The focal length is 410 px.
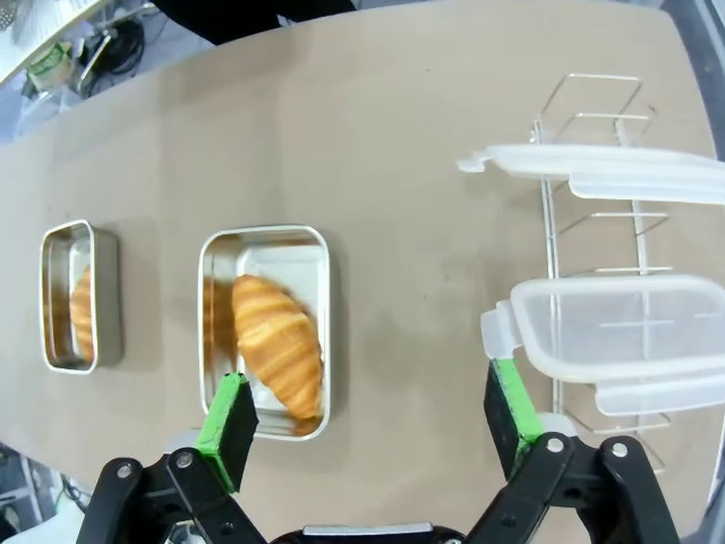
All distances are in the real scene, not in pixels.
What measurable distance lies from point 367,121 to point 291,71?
0.368ft

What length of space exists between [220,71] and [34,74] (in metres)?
1.936

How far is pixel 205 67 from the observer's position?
438 mm

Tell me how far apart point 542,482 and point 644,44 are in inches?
18.43

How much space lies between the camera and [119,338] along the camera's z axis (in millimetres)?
449

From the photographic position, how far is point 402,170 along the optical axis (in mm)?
378

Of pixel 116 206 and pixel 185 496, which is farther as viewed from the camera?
pixel 116 206

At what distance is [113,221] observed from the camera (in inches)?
18.19

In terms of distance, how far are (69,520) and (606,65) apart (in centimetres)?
109.2

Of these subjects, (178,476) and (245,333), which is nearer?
(178,476)

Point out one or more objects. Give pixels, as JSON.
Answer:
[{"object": "lids", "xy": [617, 323]}]

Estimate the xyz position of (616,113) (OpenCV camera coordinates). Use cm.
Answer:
(25.1, -16.4, 32.8)

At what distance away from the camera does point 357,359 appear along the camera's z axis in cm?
38.2

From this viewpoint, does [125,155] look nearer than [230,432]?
No

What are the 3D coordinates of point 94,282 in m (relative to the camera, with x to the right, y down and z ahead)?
(-0.312, 0.002, 0.411)

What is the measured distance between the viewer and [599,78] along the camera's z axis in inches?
13.07

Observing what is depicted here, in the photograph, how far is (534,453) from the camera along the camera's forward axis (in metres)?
0.085

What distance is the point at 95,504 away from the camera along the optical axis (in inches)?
2.80
